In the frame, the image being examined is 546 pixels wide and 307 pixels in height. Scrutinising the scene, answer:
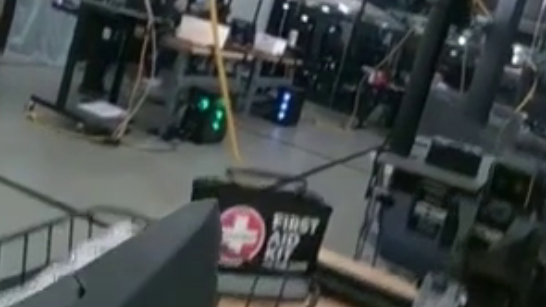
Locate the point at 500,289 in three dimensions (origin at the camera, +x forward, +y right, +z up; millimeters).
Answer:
(742, 288, -171)

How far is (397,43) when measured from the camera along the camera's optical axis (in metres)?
4.731

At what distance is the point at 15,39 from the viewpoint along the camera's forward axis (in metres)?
4.887

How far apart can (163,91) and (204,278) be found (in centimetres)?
376.2

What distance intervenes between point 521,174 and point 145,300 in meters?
0.582

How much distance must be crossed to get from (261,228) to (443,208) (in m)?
0.210

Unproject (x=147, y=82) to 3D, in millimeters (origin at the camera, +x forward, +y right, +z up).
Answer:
(3761, -762, 444)

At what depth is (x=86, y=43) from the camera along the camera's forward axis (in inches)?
148.88

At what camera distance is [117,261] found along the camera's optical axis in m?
0.080

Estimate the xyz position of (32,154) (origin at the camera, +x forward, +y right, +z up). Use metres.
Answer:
(3.216, -1.227, 0.001)

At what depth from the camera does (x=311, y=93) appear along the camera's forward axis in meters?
4.941

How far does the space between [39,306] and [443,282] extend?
0.804 m

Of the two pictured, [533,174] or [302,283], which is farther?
[302,283]

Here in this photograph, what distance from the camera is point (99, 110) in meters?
3.748

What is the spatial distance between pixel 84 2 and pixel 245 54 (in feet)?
4.424

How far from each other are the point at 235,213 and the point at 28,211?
2110mm

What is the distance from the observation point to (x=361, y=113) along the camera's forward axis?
483.7 cm

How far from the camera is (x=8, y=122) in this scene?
364.1 cm

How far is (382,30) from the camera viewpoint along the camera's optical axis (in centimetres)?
473.9
